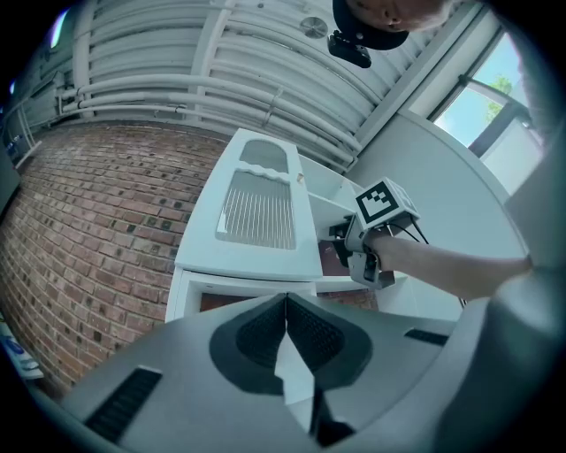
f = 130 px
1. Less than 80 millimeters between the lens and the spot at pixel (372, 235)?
nope
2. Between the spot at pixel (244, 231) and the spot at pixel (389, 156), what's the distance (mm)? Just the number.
1554
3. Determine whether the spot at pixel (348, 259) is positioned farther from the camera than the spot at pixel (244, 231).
nope
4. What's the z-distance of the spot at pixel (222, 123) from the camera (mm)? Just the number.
1022
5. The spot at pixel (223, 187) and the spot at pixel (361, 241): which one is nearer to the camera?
spot at pixel (361, 241)
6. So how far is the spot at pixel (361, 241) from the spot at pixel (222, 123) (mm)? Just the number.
1484
